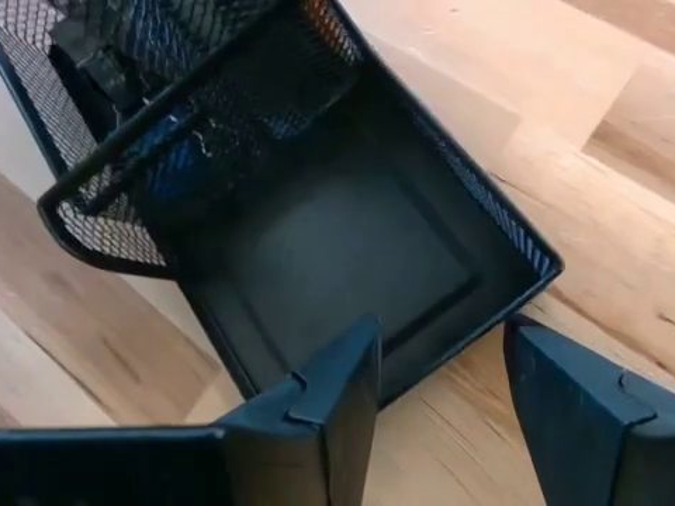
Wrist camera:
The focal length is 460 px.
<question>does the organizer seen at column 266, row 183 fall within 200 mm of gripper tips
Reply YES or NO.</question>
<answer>YES</answer>
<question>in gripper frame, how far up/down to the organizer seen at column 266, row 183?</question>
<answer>21 mm up</answer>
